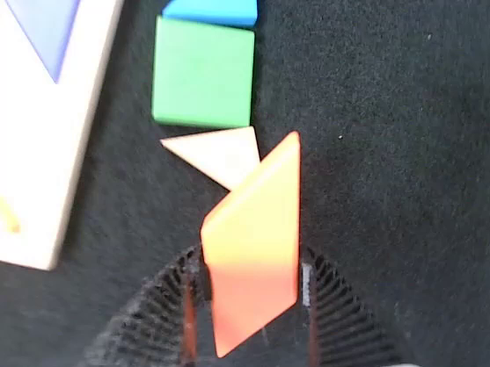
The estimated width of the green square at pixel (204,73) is 36 millimeters.
